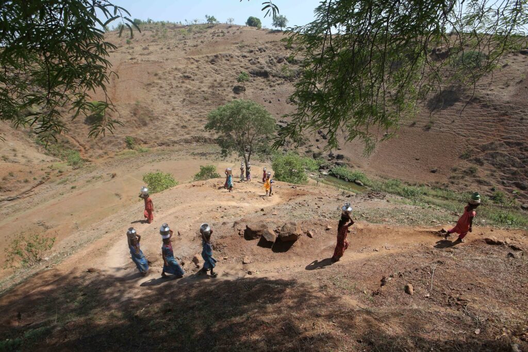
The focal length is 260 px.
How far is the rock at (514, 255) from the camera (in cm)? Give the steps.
Edges: (506, 253), (522, 256)
True size ≈ 29.1 cm
Size in the image = √((522 − 506)² + (256 − 253)²) = 16 px
Distance from the camera = focal length × true size ÷ size in the image = 260 × 29.1 ÷ 16 = 472.9 cm
